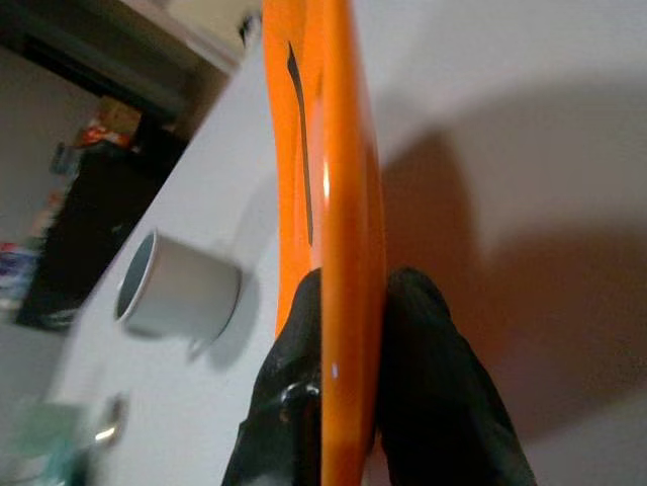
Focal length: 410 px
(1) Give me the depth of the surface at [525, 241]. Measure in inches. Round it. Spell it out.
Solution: Six inches
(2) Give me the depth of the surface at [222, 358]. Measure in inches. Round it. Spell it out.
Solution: Twelve inches
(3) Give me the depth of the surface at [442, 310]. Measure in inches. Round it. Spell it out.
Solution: Three inches
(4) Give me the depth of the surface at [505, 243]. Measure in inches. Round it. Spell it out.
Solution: Six inches
